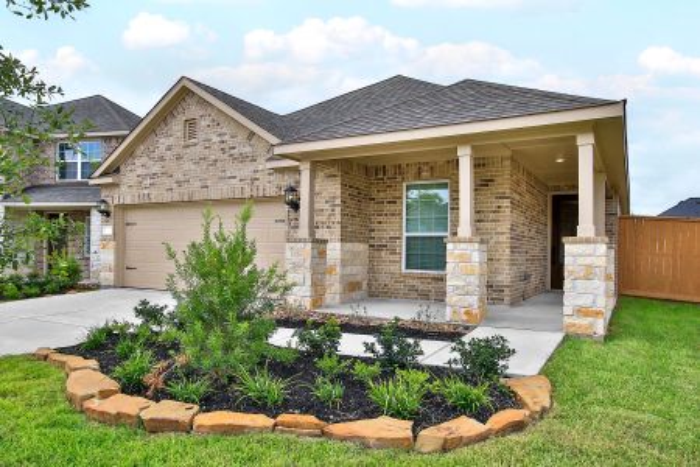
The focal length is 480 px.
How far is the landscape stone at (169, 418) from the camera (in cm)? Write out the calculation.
Edge pixels: (140, 413), (197, 413)
True span ≈ 36.9 cm
Span in pixels = 197 - 140 = 57 px
Depth = focal length × true span / span in pixels = 480 × 36.9 / 57 = 310.7 cm
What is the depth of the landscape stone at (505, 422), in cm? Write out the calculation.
Edge pixels: (486, 424), (529, 412)
True span ≈ 29.6 cm
Span in pixels = √((529 - 486)² + (424 - 412)²) = 45 px
Depth = focal length × true span / span in pixels = 480 × 29.6 / 45 = 315.7 cm
